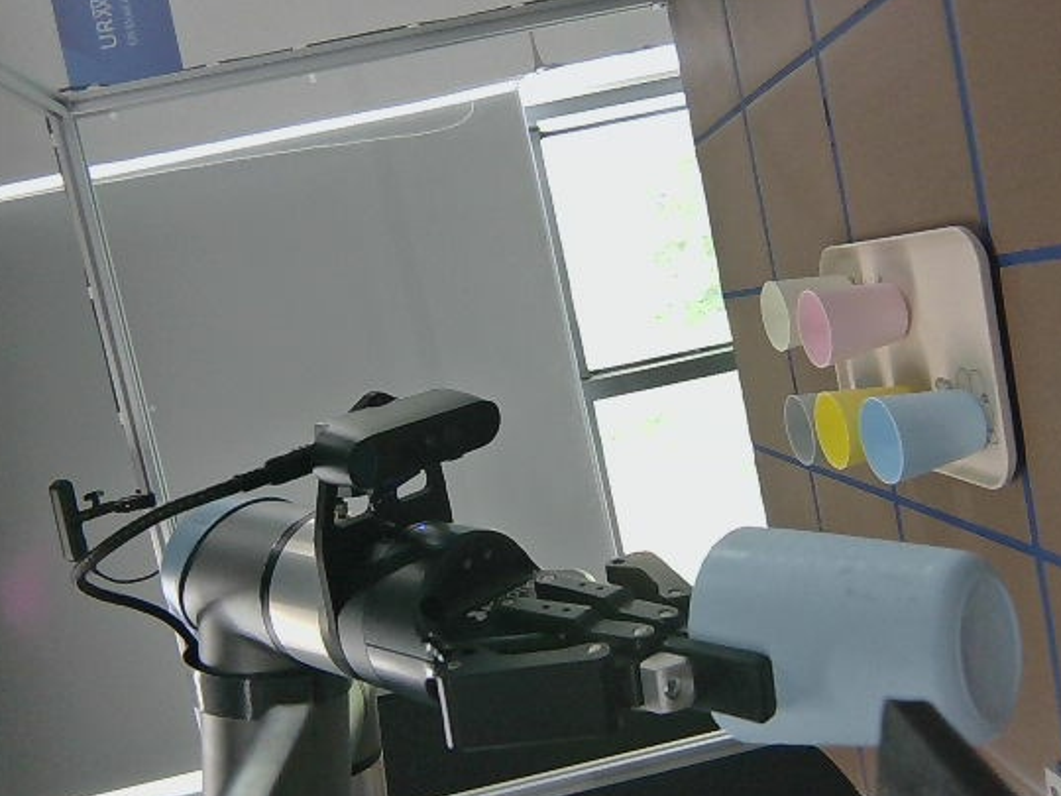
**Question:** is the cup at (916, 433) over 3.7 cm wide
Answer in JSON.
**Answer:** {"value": true}

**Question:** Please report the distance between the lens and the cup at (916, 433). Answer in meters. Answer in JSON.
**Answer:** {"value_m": 0.747}

